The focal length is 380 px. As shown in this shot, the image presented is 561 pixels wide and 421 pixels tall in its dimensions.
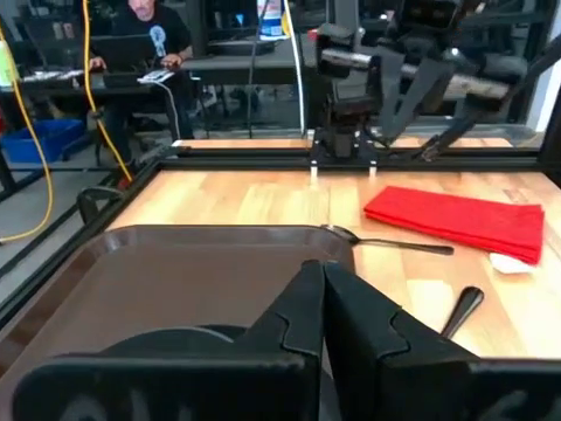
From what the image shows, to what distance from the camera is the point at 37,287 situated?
1.483 feet

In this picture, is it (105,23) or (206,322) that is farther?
(105,23)

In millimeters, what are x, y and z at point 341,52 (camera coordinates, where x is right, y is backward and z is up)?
(60, -369, 154)

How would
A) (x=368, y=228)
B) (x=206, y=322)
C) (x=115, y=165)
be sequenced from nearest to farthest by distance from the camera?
(x=206, y=322) → (x=368, y=228) → (x=115, y=165)

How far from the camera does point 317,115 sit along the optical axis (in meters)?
1.012

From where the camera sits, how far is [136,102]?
7.458 feet

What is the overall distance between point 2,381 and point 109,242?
0.215 metres

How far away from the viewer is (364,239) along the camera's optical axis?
0.530 m

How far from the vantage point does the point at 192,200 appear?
662 mm

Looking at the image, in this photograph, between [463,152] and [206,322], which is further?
[463,152]

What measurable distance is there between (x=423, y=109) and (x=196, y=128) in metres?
2.048

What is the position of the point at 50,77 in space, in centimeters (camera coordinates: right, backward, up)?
(-120.2, -196.3, 69.5)

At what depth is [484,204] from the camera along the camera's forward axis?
569 millimetres

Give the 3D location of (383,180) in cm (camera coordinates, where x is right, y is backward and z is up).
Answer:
(18.7, -68.5, 5.4)

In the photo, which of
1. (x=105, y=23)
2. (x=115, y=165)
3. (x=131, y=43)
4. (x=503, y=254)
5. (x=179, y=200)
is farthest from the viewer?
(x=115, y=165)

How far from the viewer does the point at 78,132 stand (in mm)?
3299

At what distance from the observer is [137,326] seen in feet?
1.332

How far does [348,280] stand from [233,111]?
10.329 ft

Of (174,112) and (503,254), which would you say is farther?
(174,112)

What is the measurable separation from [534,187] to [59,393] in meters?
0.752

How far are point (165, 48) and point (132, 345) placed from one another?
251.6 cm

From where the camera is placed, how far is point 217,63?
40.18 inches

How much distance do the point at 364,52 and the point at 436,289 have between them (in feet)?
0.899
